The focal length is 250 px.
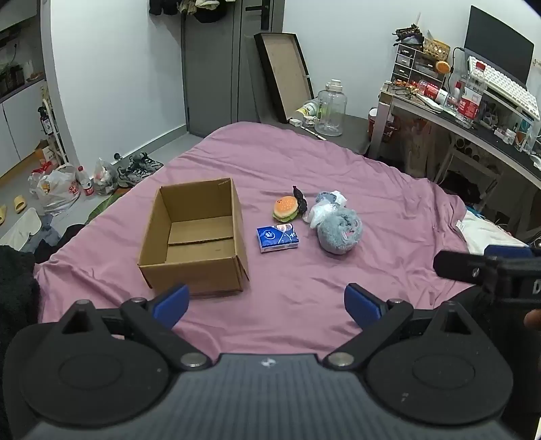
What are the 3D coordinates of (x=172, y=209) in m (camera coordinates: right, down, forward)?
(-0.192, -0.032, 0.481)

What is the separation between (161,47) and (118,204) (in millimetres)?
1295

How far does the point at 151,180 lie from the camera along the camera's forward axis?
0.593 meters

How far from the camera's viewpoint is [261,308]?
36.9 cm

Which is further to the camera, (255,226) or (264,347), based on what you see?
(255,226)

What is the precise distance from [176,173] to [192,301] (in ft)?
1.233

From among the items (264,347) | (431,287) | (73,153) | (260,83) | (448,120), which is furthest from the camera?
(73,153)

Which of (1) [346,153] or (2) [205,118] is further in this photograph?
(2) [205,118]

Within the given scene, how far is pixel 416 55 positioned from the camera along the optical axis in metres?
0.666

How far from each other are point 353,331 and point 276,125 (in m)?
0.827

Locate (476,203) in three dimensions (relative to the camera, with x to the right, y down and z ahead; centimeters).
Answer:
(91.0, -9.6, 81.6)

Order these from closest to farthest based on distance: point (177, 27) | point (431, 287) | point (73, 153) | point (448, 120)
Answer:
point (431, 287) → point (448, 120) → point (73, 153) → point (177, 27)

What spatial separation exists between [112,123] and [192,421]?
1.585 metres

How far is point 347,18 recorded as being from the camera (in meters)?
0.804

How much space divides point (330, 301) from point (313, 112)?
858 mm

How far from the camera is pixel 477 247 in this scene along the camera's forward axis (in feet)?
1.560

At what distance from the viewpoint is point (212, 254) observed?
0.442 metres

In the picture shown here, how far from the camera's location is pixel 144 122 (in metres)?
1.386

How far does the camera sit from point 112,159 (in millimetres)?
1290

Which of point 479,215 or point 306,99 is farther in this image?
point 306,99

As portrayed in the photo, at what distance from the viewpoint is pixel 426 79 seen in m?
0.700

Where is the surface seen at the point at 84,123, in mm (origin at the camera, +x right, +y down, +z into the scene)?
(-999, -553, 1014)

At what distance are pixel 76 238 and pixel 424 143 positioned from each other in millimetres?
1194
